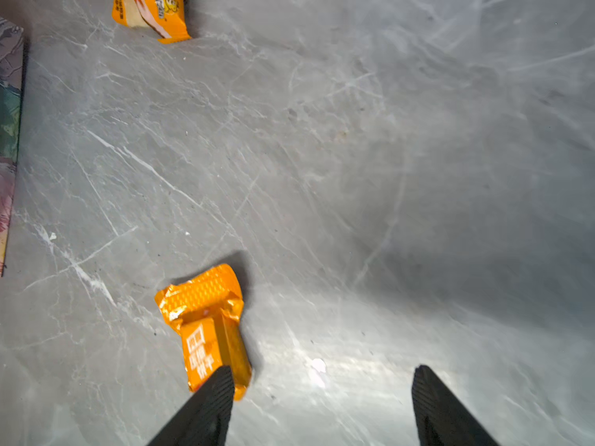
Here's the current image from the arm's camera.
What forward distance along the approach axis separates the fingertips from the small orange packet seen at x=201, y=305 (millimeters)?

approximately 78 millimeters

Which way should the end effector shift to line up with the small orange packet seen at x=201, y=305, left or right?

left

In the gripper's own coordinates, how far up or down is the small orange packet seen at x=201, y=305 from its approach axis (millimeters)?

down: 36 millimeters

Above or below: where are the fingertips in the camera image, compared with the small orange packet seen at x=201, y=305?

below

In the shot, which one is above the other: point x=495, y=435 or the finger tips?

the finger tips

